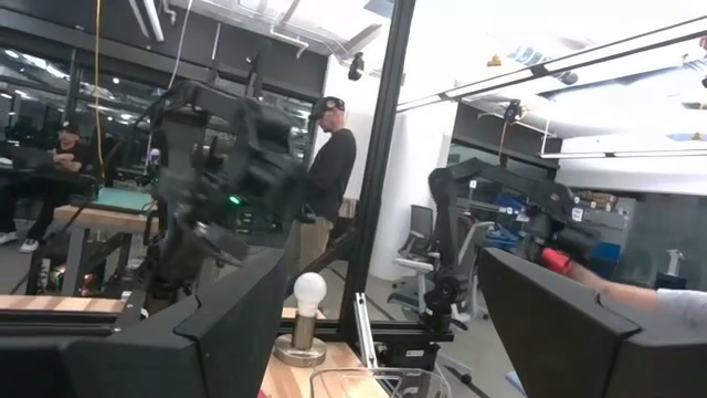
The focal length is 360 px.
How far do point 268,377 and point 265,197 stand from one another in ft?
0.97

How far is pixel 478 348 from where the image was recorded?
10.534ft

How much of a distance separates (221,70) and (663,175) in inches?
213.80

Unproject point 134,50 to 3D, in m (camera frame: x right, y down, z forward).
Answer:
(-2.349, -1.613, 3.750)

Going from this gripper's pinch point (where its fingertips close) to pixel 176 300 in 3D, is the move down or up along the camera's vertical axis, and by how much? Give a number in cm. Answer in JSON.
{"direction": "down", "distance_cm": 15.3}

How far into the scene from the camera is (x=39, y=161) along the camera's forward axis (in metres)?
3.42

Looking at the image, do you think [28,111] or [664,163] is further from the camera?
[664,163]

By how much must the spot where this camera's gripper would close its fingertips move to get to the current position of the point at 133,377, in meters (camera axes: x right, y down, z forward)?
(-0.037, 0.002, -0.067)

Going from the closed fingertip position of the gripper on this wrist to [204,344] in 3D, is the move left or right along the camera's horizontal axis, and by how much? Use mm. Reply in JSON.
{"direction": "left", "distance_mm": 35}

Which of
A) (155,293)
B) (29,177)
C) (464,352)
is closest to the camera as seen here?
(155,293)

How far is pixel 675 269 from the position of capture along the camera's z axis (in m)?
4.12

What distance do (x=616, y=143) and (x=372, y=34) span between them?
3474 mm

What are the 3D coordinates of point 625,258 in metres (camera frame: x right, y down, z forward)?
(3.441, 0.707, 4.511)

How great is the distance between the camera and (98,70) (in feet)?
12.02

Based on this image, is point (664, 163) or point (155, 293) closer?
point (155, 293)

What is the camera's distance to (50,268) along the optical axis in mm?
2051

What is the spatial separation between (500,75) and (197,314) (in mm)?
3685

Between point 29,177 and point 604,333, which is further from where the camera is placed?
point 29,177

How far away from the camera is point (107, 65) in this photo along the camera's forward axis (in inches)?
145.19

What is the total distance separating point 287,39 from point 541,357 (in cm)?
467.8

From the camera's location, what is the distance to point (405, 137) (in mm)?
4619

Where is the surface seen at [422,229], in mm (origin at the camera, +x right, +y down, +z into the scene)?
(851, 342, 4578)

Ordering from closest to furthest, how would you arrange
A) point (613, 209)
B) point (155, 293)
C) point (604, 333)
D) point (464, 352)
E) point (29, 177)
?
point (604, 333), point (155, 293), point (464, 352), point (29, 177), point (613, 209)

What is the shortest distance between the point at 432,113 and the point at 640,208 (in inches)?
114.05

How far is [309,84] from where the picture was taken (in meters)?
4.59

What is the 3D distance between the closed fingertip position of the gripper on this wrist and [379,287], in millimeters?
4085

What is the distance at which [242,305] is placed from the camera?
73mm
